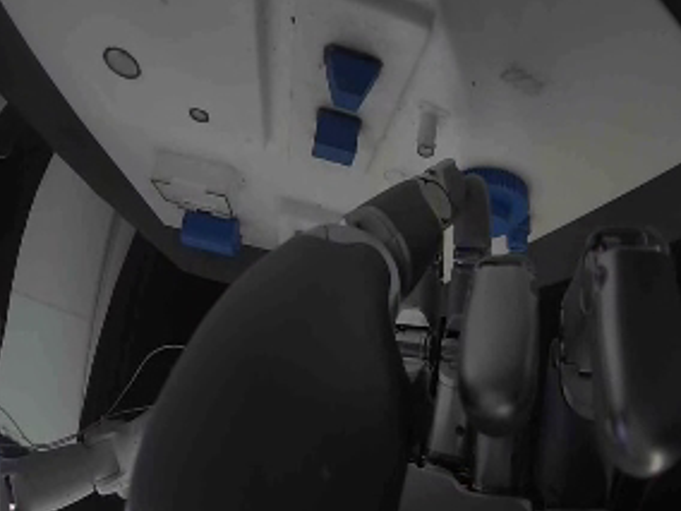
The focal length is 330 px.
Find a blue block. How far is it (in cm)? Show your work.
Position in the image: (353, 73)
Endpoints: (337, 107), (355, 50)
Span in pixels = sqrt((355 - 337)^2 + (107 - 50)^2) = 60 px
Actual span: about 2.2 cm
Depth = focal length * actual span / span in pixels = 330 * 2.2 / 60 = 12.1 cm
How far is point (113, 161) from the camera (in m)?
0.278
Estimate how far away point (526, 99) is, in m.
0.137
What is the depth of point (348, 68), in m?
0.123
